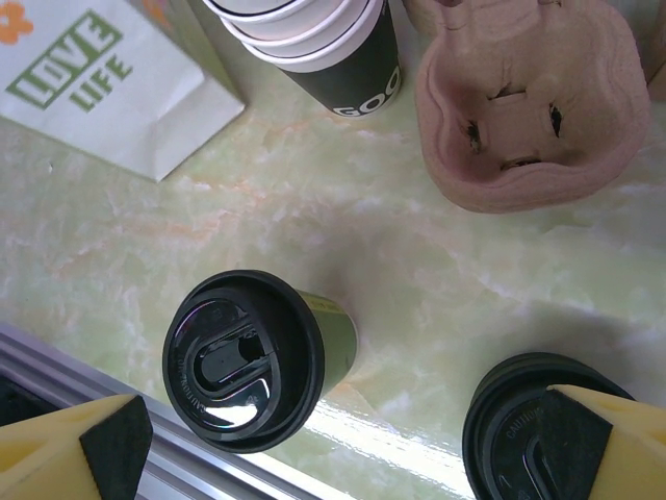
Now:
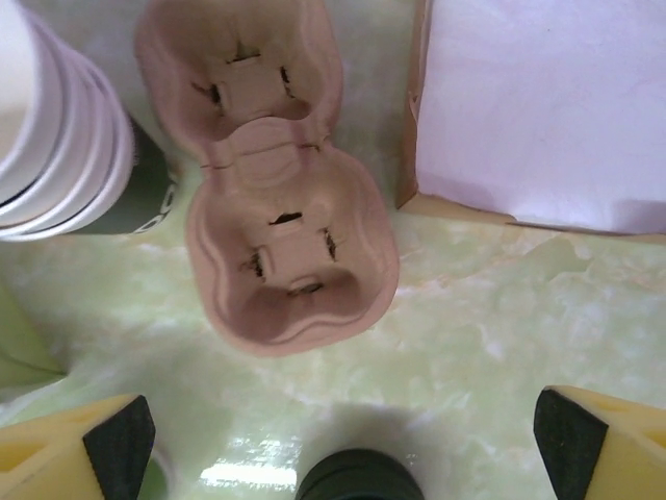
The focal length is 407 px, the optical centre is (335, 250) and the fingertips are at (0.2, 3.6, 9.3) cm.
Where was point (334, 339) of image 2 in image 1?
[558, 188]
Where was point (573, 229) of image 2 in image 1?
out of view
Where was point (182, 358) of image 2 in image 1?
[382, 235]
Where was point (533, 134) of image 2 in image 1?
out of view
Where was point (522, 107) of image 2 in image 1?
out of view
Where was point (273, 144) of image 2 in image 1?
out of view
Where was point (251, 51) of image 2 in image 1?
out of view
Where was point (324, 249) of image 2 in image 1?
[546, 124]
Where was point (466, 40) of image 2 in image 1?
out of view
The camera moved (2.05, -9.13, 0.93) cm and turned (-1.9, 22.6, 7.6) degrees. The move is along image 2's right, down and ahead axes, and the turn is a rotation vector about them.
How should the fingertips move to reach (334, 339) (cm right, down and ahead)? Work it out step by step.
Same point in image 1: (558, 188)
Lens distortion: small
Corrected for the turn = (558, 188) rotated by (1.9, -22.6, -7.6) degrees = (370, 166)
Disparity in y = 166 − 339 = -173 px
Pixels from centre = 166 − 250 = -84 px
Depth = (focal length × move down − pixels from centre × move ahead) / disparity = (407 × (-9.13) − (-84) × 0.93) / (-173) = (-3715.91 − (-78.12)) / (-173) = -3637.79 / (-173) = 21.0 cm
Right of the camera = (x − centre x) × depth / focal length = (334 − 335) × 21.0 / 407 = -0.1 cm
Down from the camera = (y − centre y) × depth / focal length = (339 − 250) × 21.0 / 407 = 4.6 cm
Offset = (right, down, depth) − fingertips = (-0.1, 4.6, 21.0) − (0.2, 3.6, 9.3) = (-0.3, 1.0, 11.7) cm
Would closing now pinch that exact spot? no
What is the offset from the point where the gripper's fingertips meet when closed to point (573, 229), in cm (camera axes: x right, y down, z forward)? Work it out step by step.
Same point in image 1: out of view, so can't triangulate
Depth ≈ 26.8 cm
Right of the camera ≈ 15.9 cm
Down from the camera ≈ -1.4 cm
Offset = (right, down, depth) − fingertips = (15.9, -1.4, 26.8) − (0.2, 3.6, 9.3) = (15.7, -5.0, 17.5) cm
Would closing now pinch that exact spot? no
